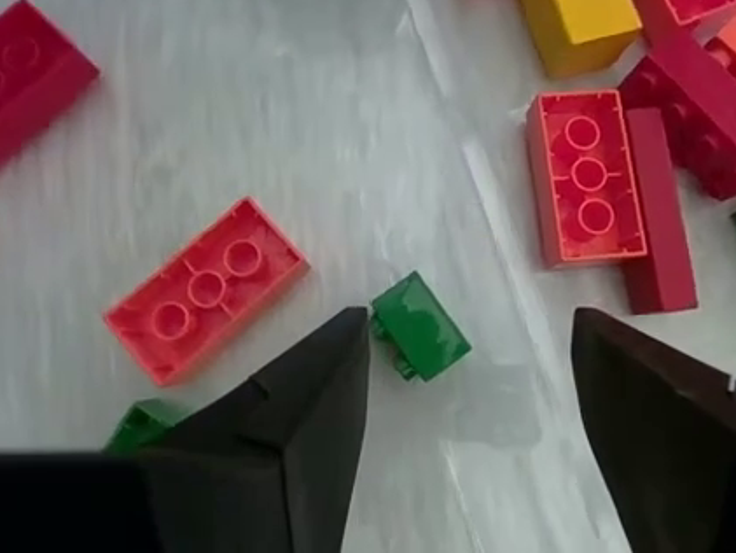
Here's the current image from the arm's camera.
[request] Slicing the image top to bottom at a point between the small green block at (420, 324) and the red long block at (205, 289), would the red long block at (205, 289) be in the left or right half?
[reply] left
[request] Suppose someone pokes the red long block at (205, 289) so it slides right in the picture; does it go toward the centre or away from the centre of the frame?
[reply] toward the centre
